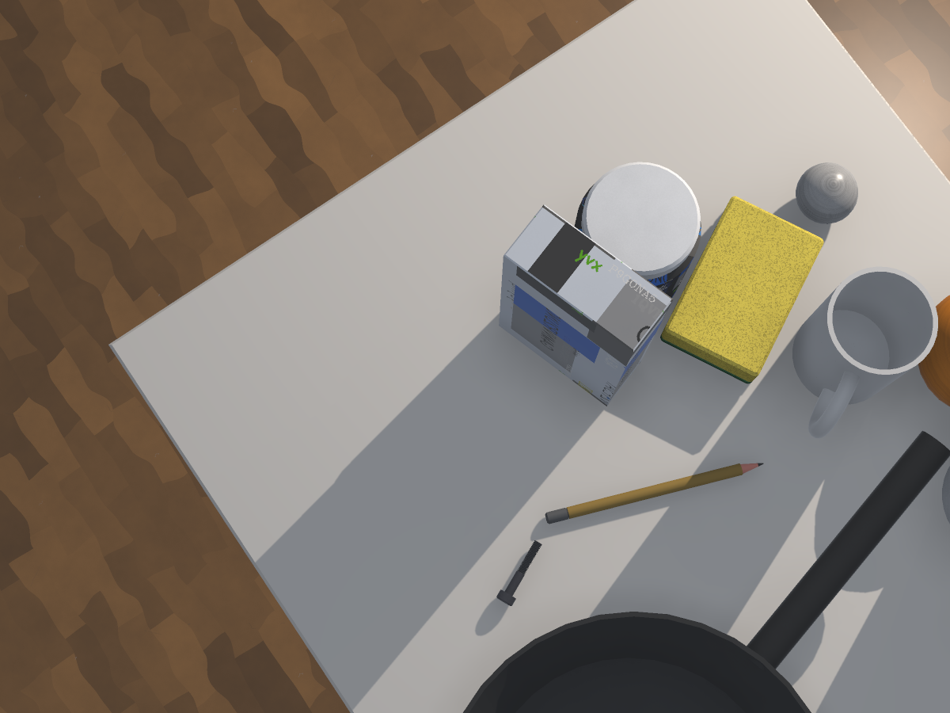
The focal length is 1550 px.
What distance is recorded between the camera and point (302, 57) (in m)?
1.994

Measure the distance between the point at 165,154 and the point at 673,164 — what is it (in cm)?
107.8

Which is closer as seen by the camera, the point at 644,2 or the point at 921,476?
the point at 921,476

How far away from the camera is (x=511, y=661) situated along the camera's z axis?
92.5 cm

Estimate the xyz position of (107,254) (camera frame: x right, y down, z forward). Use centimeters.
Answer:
(-46.1, -12.7, 194.1)

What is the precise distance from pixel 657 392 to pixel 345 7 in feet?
3.762

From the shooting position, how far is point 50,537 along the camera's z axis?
1870 mm

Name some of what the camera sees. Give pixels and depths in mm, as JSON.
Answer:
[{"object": "mug", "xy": [870, 333], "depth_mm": 1008}, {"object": "sponge", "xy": [742, 290], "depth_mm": 987}]

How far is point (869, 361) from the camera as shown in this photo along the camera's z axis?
1.004 metres

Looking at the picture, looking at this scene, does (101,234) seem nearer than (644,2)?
No

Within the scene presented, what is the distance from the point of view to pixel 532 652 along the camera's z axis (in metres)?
0.931

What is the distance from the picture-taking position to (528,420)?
1.000 metres

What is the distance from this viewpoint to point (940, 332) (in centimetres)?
95.0

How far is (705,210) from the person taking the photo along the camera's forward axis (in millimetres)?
1029

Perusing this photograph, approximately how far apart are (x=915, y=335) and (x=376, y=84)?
3.818 ft

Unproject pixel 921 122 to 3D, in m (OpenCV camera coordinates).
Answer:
(0.569, -0.298, 1.975)

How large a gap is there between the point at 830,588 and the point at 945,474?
0.129 m

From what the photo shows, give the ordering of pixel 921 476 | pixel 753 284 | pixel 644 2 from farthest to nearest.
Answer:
pixel 644 2
pixel 753 284
pixel 921 476
